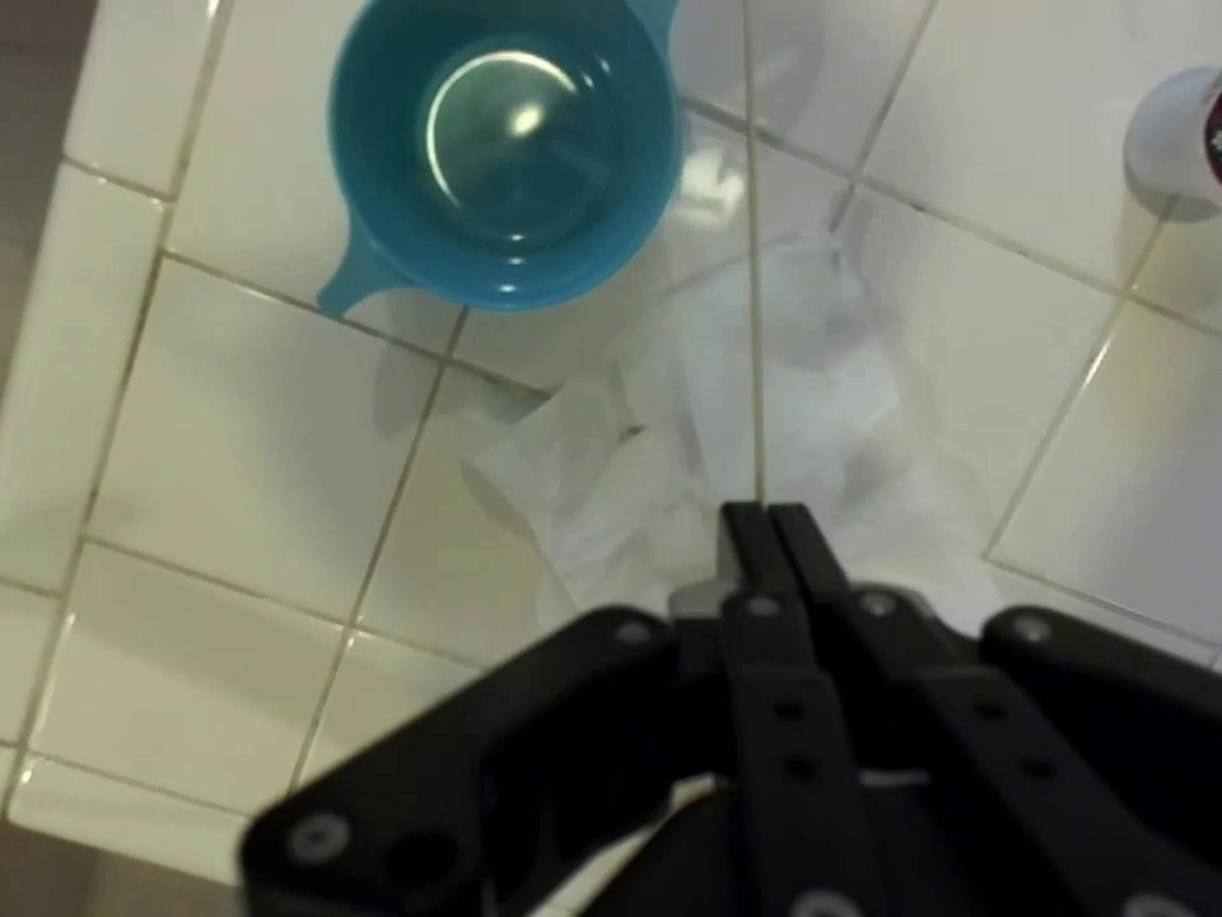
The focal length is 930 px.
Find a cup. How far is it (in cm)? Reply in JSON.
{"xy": [507, 274], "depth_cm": 29.5}
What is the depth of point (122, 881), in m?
1.46
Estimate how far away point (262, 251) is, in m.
0.32
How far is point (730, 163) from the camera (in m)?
0.32
